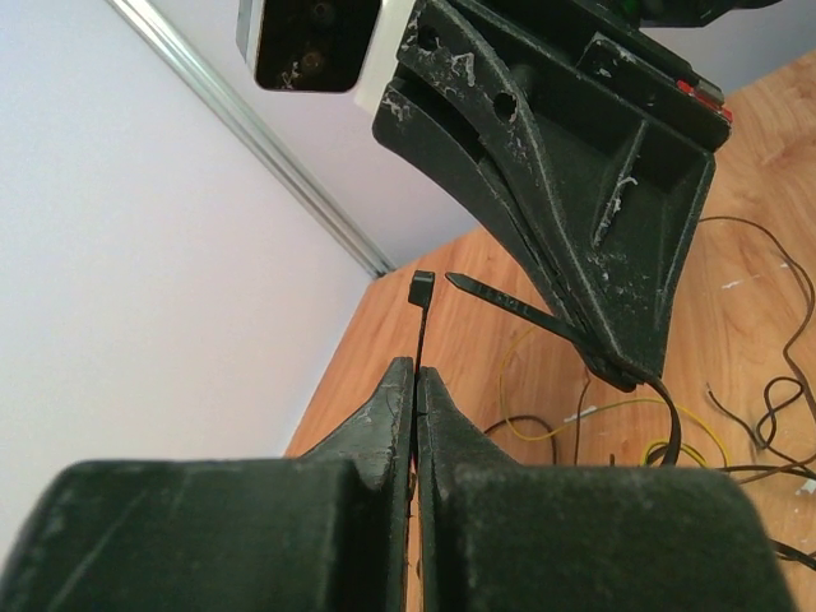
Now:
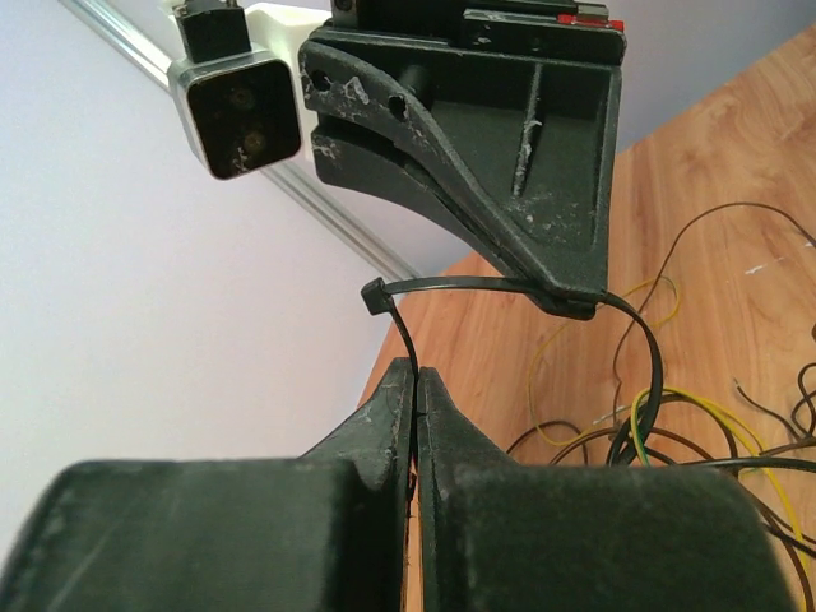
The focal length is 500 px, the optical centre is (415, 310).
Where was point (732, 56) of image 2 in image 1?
[719, 80]
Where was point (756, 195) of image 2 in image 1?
[737, 213]
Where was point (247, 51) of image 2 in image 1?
out of view
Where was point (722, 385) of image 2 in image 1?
[694, 392]
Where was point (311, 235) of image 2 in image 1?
[284, 208]
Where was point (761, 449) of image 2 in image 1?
[729, 455]
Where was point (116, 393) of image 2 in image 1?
[63, 351]
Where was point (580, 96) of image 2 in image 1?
moved
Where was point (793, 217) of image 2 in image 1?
[770, 238]
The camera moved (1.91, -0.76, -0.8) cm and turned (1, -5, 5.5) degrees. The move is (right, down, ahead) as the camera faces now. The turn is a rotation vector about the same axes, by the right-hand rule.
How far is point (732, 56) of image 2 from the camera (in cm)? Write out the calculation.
Match in image 1: (719, 80)
Lens distortion: small
Corrected for the turn = (719, 80) rotated by (-1, 5, -5.5) degrees = (754, 46)
Shift in x = 754 - 732 = 22 px
Pixels from centre = 754 - 415 = 339 px
Depth = (focal length * move right - pixels from centre * move ahead) / shift = (500 * 1.91 - 339 * (-0.8)) / 22 = (955 - (-271.2)) / 22 = 1226.2 / 22 = 55.7 cm
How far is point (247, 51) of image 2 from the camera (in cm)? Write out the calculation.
Match in image 1: out of view, so can't triangulate
Depth by eye ~ 18.9 cm
